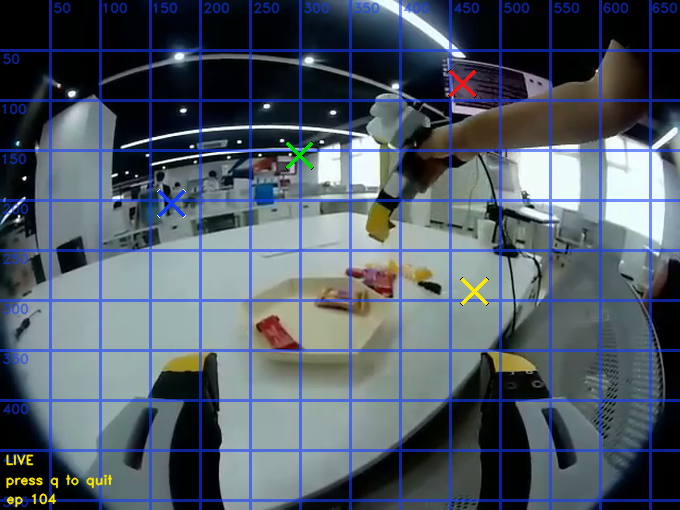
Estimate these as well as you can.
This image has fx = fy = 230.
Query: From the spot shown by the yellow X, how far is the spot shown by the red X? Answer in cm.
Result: Roughly 91.7 cm.
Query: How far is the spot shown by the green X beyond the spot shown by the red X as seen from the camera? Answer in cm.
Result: Roughly 476.9 cm.
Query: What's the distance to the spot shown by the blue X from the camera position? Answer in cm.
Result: Roughly 340.0 cm.
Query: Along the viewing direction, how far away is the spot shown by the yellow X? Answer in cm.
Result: Roughly 39.6 cm.
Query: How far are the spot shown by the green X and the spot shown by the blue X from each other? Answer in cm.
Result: Roughly 345.3 cm.
